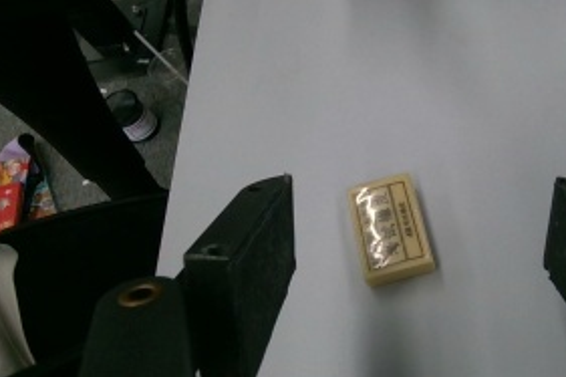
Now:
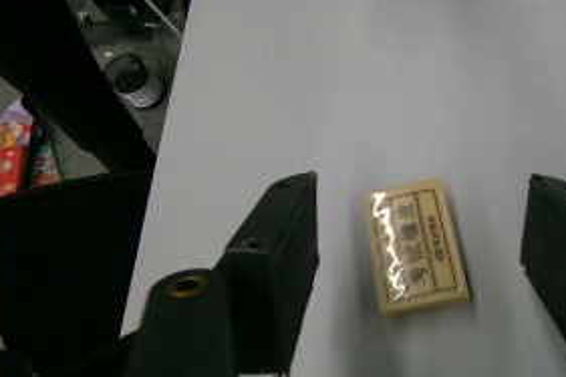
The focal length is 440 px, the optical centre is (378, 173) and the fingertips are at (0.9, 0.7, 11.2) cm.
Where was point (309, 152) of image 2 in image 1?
[299, 158]
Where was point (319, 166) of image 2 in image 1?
[304, 170]
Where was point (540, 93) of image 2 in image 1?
[491, 103]
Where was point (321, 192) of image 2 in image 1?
[298, 194]
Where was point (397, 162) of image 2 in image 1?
[374, 162]
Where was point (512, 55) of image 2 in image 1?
[466, 72]
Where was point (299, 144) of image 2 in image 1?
[290, 152]
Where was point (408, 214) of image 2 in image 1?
[383, 202]
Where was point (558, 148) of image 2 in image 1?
[507, 146]
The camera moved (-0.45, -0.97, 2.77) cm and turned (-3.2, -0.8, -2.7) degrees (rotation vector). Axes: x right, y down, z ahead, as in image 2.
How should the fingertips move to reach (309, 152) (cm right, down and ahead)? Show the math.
In image 1: (299, 158)
Lens distortion: small
With the camera's turn undone = (299, 158) rotated by (3.2, 0.8, 2.7) degrees = (306, 130)
Parallax in y = 130 - 152 = -22 px
Pixels from centre = 130 - 173 = -43 px
Depth = (focal length * move down - pixels from centre * move ahead) / parallax = (440 * (-0.97) - (-43) * 2.77) / (-22) = (-426.8 - (-119.11)) / (-22) = -307.69 / (-22) = 14.0 cm
Right of the camera = (x - centre x) * depth / focal length = (309 - 378) * 14.0 / 440 = -2.2 cm
Down from the camera = (y - centre y) * depth / focal length = (152 - 173) * 14.0 / 440 = -0.7 cm
From the fingertips = (right, down, depth) - fingertips = (-2.2, -0.7, 14.0) - (0.9, 0.7, 11.2) = (-3.1, -1.4, 2.8) cm
Is that point where the fingertips would close? no
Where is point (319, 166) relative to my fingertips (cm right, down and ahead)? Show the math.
In image 1: (304, 170)
Lens distortion: small
With the camera's turn undone = (304, 170) rotated by (3.2, 0.8, 2.7) degrees = (311, 142)
Parallax in y = 142 - 166 = -24 px
Pixels from centre = 142 - 173 = -31 px
Depth = (focal length * move down - pixels from centre * move ahead) / parallax = (440 * (-0.97) - (-31) * 2.77) / (-24) = (-426.8 - (-85.87)) / (-24) = -340.93 / (-24) = 14.2 cm
Right of the camera = (x - centre x) * depth / focal length = (319 - 378) * 14.2 / 440 = -1.9 cm
Down from the camera = (y - centre y) * depth / focal length = (166 - 173) * 14.2 / 440 = -0.2 cm
From the fingertips = (right, down, depth) - fingertips = (-1.9, -0.2, 14.2) - (0.9, 0.7, 11.2) = (-2.8, -0.9, 3.0) cm
Is that point where the fingertips would close? no
